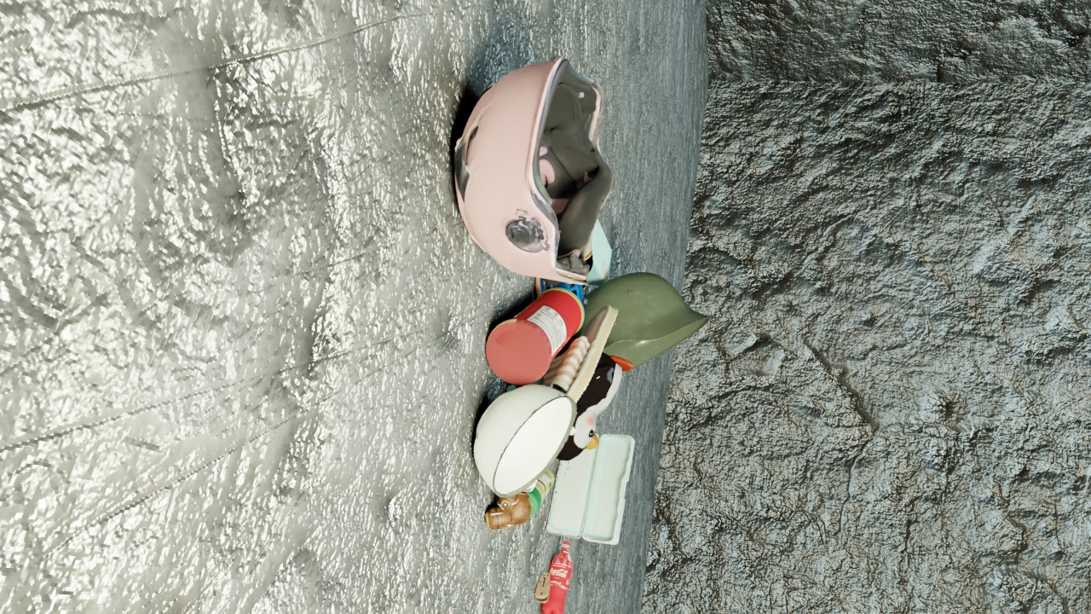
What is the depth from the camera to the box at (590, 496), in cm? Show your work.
Edge pixels: (604, 434), (586, 541)
True size parallel to the image plane ≈ 19.7 cm
Size in the image = √((604 - 586)² + (541 - 434)²) = 109 px
Focal length ≈ 780 px
Distance from the camera = focal length × true size / size in the image = 780 × 19.7 / 109 = 141.0 cm
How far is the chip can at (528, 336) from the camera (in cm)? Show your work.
Edge pixels: (567, 289), (499, 378)
True size parallel to the image plane ≈ 15.5 cm
Size in the image = √((567 - 499)² + (378 - 289)²) = 112 px
Distance from the camera = focal length × true size / size in the image = 780 × 15.5 / 112 = 107.9 cm
